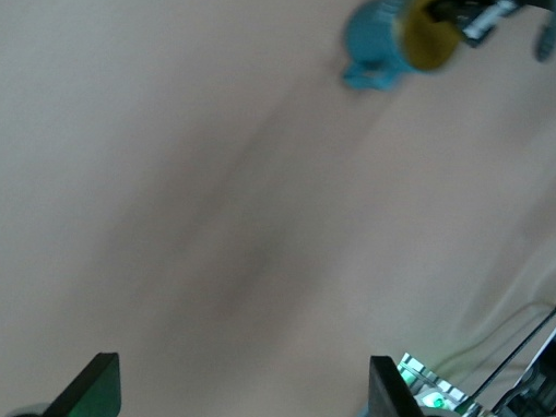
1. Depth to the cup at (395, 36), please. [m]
roughly 0.373 meters
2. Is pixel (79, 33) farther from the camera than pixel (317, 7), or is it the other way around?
pixel (317, 7)
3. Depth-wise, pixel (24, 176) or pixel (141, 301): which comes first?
pixel (24, 176)
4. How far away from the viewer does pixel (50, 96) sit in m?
roughly 0.373 meters
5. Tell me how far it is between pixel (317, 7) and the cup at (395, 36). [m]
roughly 0.108 meters
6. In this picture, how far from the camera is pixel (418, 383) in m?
roughly 0.636 meters
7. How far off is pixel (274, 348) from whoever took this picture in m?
roughly 0.528 meters
